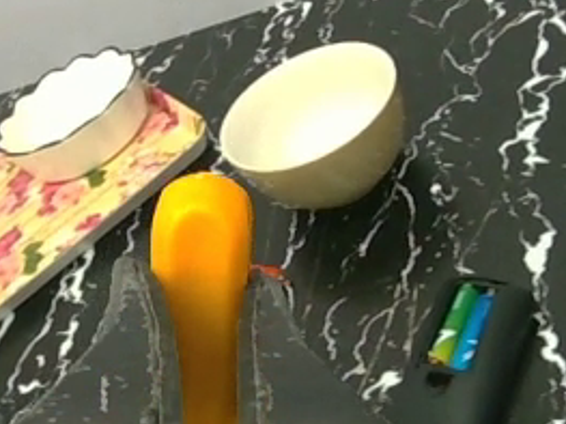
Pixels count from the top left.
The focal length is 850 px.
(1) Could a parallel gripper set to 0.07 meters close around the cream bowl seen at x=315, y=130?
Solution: No
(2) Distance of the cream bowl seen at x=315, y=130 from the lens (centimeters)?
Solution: It's about 54.2 centimeters away.
